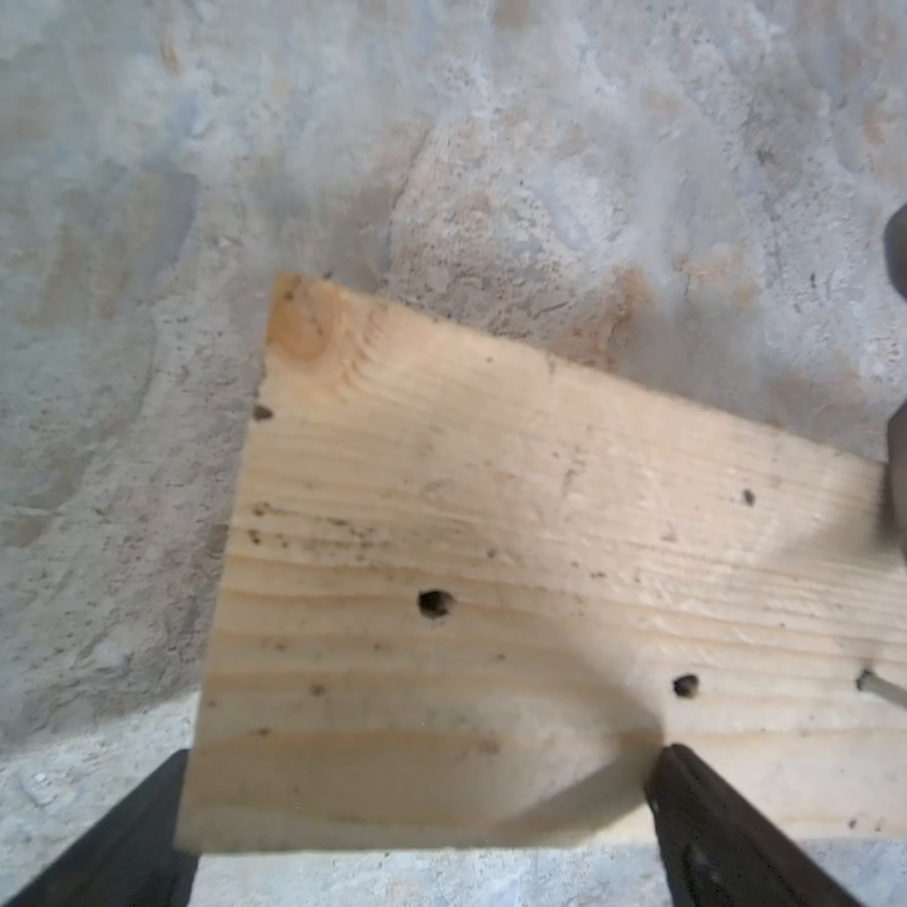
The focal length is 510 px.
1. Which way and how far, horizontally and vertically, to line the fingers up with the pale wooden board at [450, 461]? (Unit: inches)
0.1 in right and 2.2 in up.
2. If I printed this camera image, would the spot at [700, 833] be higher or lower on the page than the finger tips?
Lower.
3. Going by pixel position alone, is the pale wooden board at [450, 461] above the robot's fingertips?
Yes.
